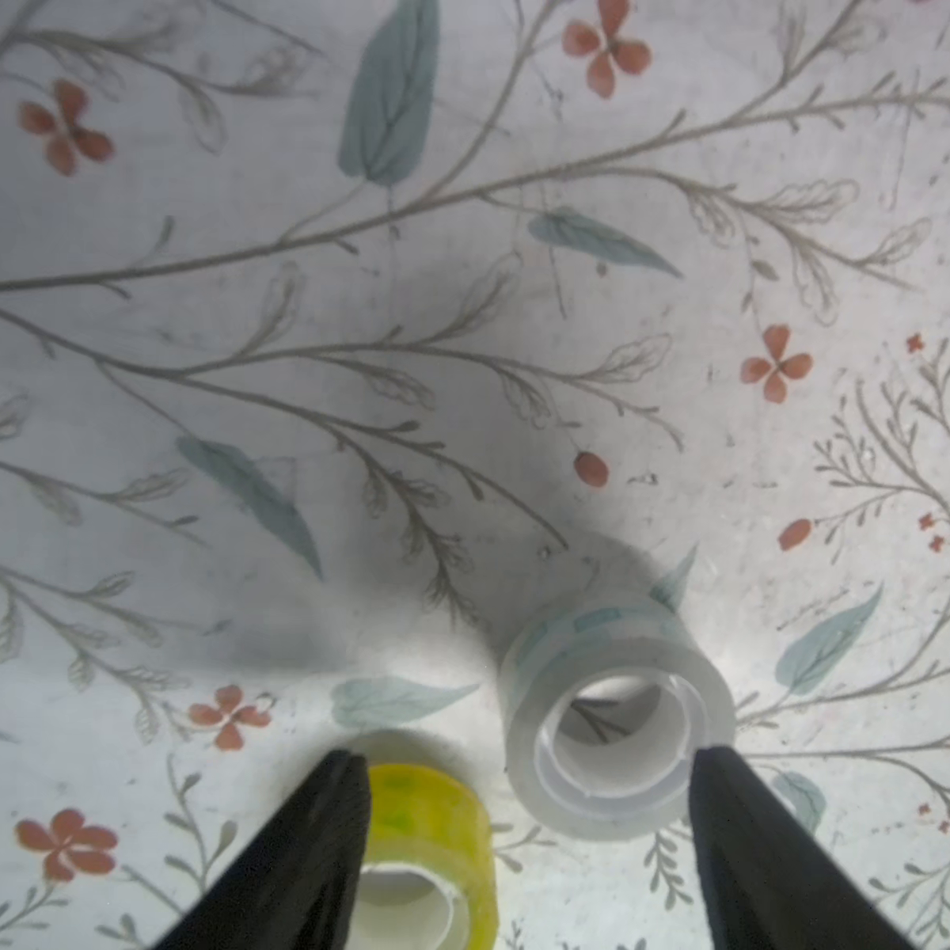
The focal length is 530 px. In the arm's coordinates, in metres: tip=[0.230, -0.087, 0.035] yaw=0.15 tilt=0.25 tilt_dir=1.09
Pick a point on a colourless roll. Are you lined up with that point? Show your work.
Colourless roll: pixel (599, 750)
Spot straight below the gripper: (517, 744)
Offset right in the image ≈ 0.021 m
Offset up in the image ≈ -0.016 m
Image right, in the arm's axes = (cos(yaw), sin(yaw)) = (cos(0.15), sin(0.15)) = (0.989, 0.149)
Image up, in the arm's axes = (-sin(yaw), cos(yaw)) = (-0.149, 0.989)
Move = offset right × image right + offset up × image up = 0.021 × (0.989, 0.149) + (-0.016) × (-0.149, 0.989) = (0.023, -0.013) m
New position = tip + move = (0.230, -0.087) + (0.023, -0.013) = (0.253, -0.100) m
Distance to move = √(0.023² + (-0.013)²) = 0.026 m
Lined up (within 0.02 m)? 0.026 ≥ 0.02, so no
